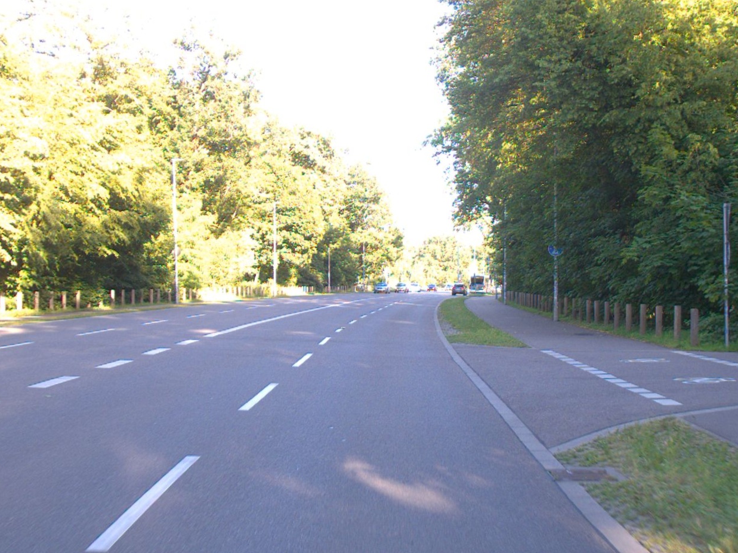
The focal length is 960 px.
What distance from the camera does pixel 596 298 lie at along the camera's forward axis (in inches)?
1304

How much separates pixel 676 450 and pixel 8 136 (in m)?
30.4

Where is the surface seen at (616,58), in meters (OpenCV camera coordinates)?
(6.74, -5.66, 26.18)

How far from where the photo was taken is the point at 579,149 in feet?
106

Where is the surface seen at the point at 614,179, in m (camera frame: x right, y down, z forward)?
(8.67, -3.27, 33.98)

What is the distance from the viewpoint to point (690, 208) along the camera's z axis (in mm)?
26386

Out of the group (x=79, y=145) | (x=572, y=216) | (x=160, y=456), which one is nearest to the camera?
(x=160, y=456)

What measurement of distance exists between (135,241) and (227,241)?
32502 mm

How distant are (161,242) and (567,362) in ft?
137

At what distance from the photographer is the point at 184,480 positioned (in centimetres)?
750

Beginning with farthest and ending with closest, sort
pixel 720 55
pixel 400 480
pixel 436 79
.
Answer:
pixel 436 79 > pixel 720 55 > pixel 400 480

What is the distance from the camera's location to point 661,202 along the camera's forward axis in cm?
2767

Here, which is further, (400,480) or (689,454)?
(689,454)

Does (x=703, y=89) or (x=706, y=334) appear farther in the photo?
(x=703, y=89)

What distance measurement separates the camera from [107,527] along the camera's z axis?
5.98 meters

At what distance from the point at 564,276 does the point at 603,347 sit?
19435mm

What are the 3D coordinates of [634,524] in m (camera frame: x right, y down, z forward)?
(1.74, 1.55, 6.32)

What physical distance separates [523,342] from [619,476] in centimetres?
1583

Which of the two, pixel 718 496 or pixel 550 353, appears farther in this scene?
pixel 550 353

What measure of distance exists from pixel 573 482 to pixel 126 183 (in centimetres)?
3603

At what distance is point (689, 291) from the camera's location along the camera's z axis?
87.8ft

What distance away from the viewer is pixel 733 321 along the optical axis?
22220 mm

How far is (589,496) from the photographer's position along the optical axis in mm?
7127
